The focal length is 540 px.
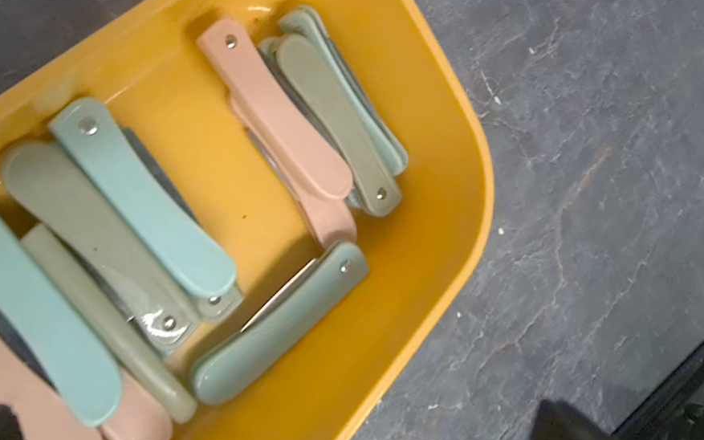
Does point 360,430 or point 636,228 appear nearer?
point 360,430

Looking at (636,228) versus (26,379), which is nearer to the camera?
(26,379)

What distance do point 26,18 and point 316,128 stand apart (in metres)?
0.136

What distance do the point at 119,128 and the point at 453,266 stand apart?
154 millimetres

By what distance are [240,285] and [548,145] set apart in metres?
0.238

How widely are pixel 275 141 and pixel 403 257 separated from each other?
0.081m

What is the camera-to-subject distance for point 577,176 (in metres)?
0.403

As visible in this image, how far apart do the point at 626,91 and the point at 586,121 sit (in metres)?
0.056

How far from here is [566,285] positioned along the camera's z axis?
1.303 ft

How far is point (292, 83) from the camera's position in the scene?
245 mm

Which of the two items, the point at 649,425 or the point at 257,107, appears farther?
the point at 649,425

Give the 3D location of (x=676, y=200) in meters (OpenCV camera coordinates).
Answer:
(0.252, -0.020, 0.472)

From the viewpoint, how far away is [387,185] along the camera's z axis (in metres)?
0.278

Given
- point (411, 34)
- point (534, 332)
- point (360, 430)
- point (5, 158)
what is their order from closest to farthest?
1. point (5, 158)
2. point (411, 34)
3. point (360, 430)
4. point (534, 332)

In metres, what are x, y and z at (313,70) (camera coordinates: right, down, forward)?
(-0.019, -0.067, 0.249)

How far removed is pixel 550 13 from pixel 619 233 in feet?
0.518

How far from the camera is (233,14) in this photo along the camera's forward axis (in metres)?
0.243

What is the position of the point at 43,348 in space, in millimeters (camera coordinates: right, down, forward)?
(-112, 43, 191)

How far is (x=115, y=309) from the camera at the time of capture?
0.668ft

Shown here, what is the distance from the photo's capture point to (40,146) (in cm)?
18.3

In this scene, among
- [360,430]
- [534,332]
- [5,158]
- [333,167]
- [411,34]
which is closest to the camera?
[5,158]

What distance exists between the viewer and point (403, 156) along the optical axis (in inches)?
10.97

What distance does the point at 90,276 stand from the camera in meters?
0.202
